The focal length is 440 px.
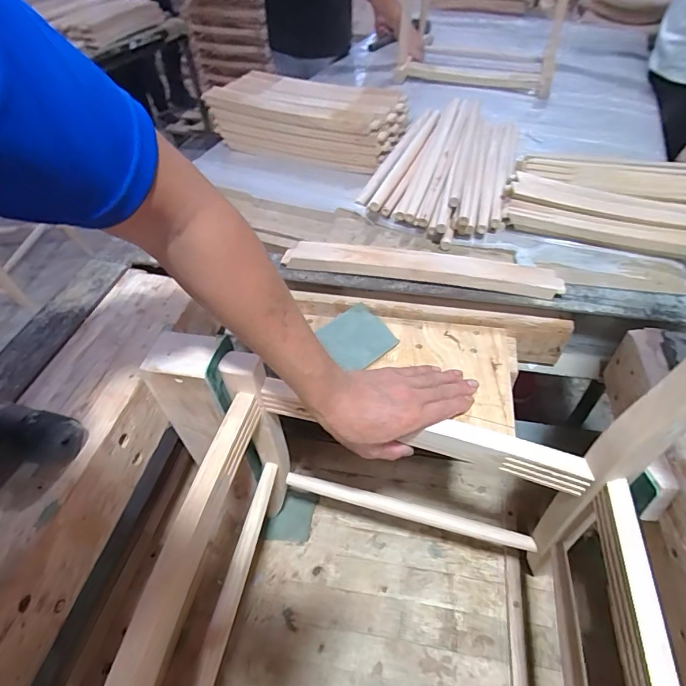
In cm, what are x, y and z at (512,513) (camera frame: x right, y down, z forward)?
(32.1, 32.0, 78.9)

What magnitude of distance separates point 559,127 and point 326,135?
0.597 m

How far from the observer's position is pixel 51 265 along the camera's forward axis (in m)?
2.122

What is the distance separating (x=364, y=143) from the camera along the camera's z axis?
2.928 ft

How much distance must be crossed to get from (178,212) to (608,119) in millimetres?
1266

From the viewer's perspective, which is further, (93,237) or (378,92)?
(93,237)

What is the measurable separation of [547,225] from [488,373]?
0.362 m

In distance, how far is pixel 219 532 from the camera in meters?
0.777

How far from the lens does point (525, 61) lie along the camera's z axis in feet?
4.133

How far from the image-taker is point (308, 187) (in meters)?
0.931

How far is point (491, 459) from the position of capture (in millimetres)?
472

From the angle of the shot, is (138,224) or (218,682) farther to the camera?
(218,682)

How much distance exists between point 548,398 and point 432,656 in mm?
1030

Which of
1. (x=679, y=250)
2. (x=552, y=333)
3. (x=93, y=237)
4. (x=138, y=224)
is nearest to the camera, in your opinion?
(x=138, y=224)

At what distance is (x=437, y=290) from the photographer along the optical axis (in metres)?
0.605

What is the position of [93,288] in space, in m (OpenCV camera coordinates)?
(-0.338, -0.074, 0.635)

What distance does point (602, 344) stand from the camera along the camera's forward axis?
0.625m

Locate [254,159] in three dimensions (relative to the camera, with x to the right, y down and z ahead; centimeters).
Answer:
(-19.0, -40.6, 99.9)

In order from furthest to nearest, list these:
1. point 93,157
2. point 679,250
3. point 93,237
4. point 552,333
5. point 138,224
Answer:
point 93,237 > point 679,250 > point 552,333 > point 138,224 > point 93,157

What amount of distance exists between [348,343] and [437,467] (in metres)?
0.440

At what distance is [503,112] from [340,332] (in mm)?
940

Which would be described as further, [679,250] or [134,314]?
[679,250]

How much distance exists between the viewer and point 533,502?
0.819 meters
